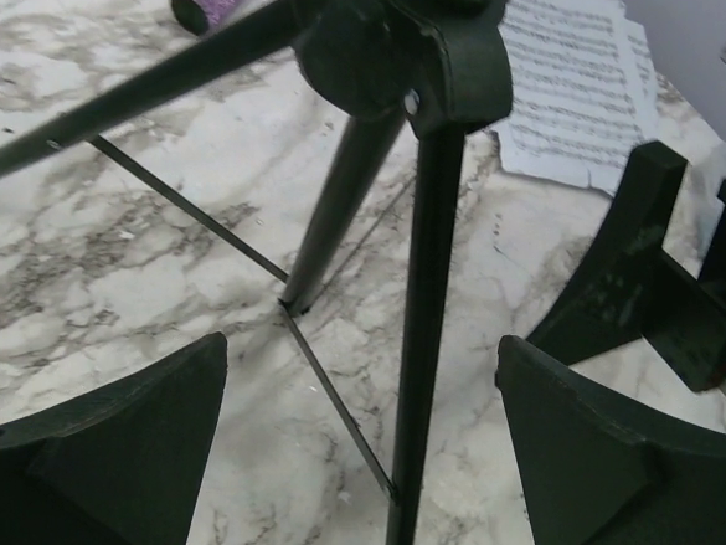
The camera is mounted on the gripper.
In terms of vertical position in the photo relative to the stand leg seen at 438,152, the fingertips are further down.
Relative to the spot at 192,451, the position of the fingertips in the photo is higher.
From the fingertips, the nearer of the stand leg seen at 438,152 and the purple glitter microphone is the stand leg.
